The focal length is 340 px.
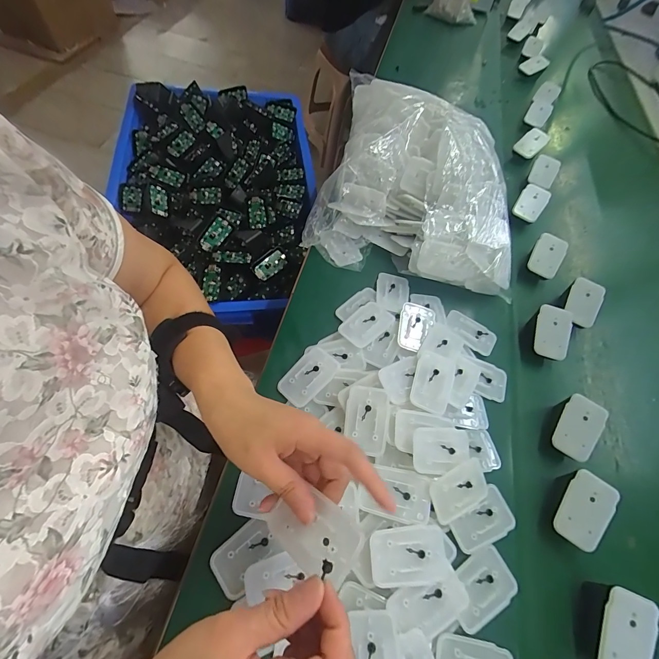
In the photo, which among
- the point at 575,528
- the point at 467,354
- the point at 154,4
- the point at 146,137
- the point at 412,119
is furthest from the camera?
the point at 154,4

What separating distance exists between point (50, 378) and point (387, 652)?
315 millimetres

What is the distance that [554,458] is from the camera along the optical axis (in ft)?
1.28

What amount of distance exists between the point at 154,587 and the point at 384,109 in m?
0.64

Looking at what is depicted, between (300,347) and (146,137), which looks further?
(146,137)

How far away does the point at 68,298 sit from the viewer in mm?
193

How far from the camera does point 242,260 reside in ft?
1.95

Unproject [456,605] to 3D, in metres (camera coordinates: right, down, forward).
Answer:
(0.110, 0.240, 0.296)

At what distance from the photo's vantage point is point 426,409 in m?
0.37

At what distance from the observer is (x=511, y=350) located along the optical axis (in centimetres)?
44.7

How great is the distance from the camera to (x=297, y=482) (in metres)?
0.24

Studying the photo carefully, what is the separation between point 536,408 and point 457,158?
1.064 feet

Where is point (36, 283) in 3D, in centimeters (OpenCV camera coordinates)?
(-15.3, -2.4, 17.7)

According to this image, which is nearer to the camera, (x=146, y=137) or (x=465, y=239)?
(x=465, y=239)

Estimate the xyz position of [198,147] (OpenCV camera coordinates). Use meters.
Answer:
(-0.274, -0.381, 0.712)

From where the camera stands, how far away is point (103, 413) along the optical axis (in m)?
0.21

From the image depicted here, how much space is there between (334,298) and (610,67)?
0.94m

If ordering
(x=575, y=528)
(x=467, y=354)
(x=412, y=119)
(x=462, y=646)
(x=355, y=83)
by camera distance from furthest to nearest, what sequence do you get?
(x=355, y=83) → (x=412, y=119) → (x=467, y=354) → (x=575, y=528) → (x=462, y=646)

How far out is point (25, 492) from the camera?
178 millimetres

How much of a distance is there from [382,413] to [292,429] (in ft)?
0.49

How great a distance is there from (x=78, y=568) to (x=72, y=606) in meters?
0.03

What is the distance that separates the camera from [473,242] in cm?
43.6

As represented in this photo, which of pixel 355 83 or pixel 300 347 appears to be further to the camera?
pixel 355 83
